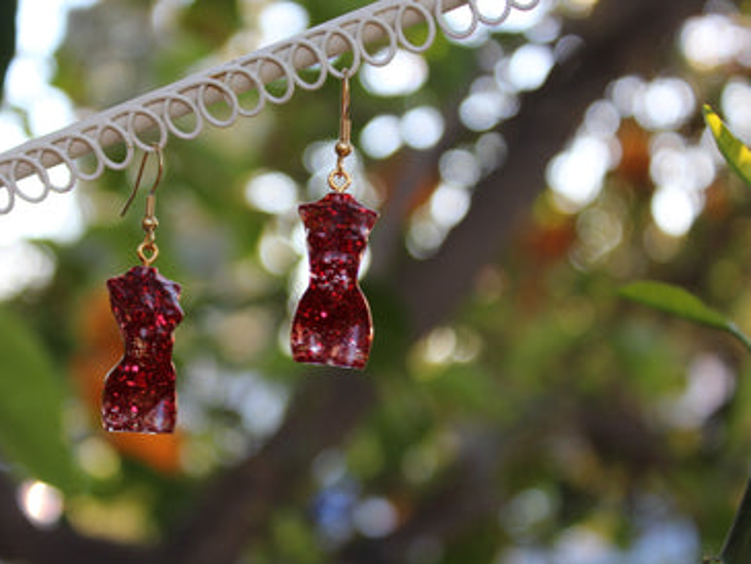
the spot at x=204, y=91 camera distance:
22.4 centimeters
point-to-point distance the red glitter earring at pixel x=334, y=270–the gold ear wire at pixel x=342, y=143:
2.1 centimeters
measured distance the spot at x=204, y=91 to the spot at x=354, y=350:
4.6 centimeters
